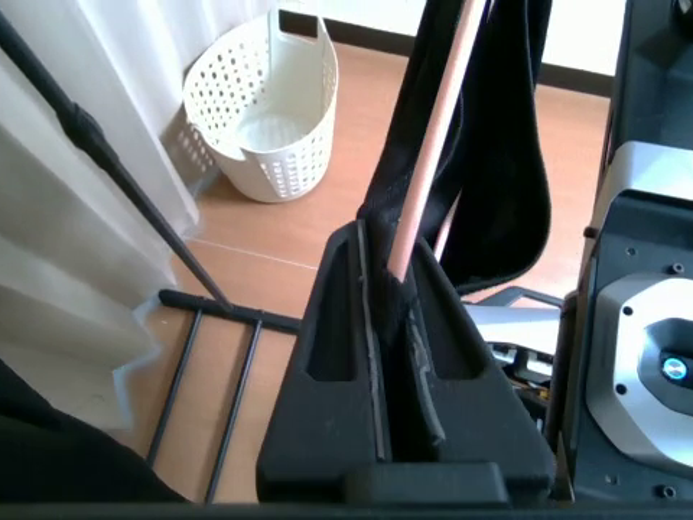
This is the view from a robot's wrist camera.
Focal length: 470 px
* **the point at [243, 120] camera range:** 55.8 in
* **depth margin the point at [162, 59] over the point at [635, 283]:** 23.4 in
* **the point at [647, 399] z-depth:** 13.6 in
* **camera-to-point at [217, 445] distance:** 45.3 in
* **the point at [202, 46] distance to camera:** 46.1 in
* **straight-line distance the point at [217, 445] to the point at [162, 59]:** 35.5 in
* **the point at [363, 130] depth value:** 58.7 in
